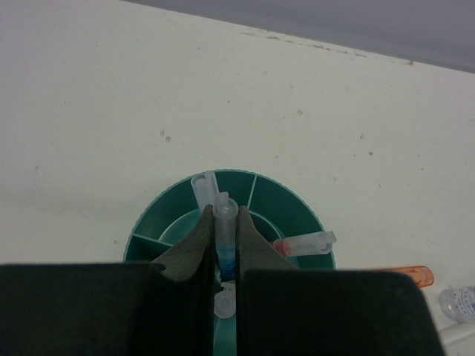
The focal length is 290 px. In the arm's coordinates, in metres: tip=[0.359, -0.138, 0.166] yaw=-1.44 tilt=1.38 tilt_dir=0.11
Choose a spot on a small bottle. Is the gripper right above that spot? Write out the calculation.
Small bottle: pixel (456, 300)
Where the gripper would land: (226, 227)
Offset right in the image ≈ 0.246 m
Offset up in the image ≈ -0.010 m
Image right, in the arm's axes = (cos(yaw), sin(yaw)) = (cos(-1.44), sin(-1.44)) = (0.130, -0.991)
Image up, in the arm's axes = (-sin(yaw), cos(yaw)) = (0.991, 0.130)
Move = offset right × image right + offset up × image up = 0.246 × (0.130, -0.991) + (-0.010) × (0.991, 0.130) = (0.022, -0.245) m
Target = tip + move = (0.359, -0.138) + (0.022, -0.245) = (0.381, -0.383) m
Length of the move = √(0.022² + (-0.245)²) = 0.246 m
Lined up (within 0.02 m)? 0.246 ≥ 0.02, so no
